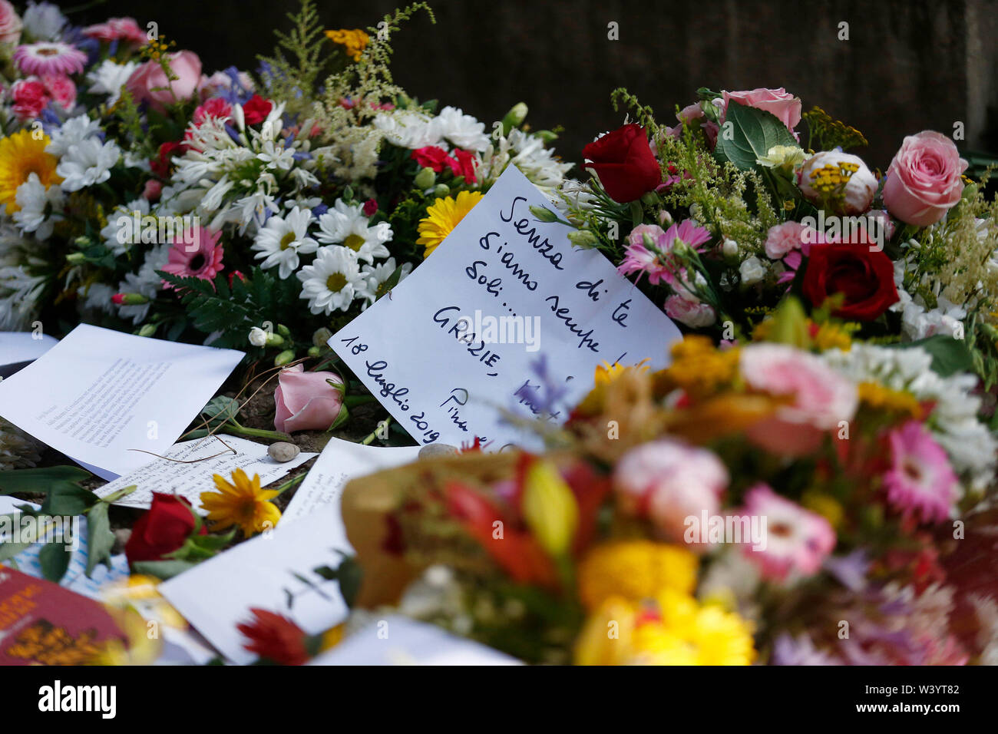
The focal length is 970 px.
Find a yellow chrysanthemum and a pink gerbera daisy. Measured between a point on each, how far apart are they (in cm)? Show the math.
Yellow chrysanthemum: at (665, 633), depth ≈ 39.6 cm
Pink gerbera daisy: at (919, 474), depth ≈ 45.5 cm
Difference in the image plane ≈ 14.2 cm
Depth difference = 45.5 - 39.6 = 5.9 cm
Distance = √(difference in the image plane² + depth difference²) = √(14.2² + 5.9²) = 15.4 cm
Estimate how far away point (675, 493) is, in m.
0.396
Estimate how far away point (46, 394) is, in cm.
95.0
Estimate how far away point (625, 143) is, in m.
0.864
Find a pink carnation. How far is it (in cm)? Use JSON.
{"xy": [804, 394], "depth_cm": 42.7}
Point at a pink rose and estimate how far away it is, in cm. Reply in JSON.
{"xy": [669, 484], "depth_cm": 39.8}
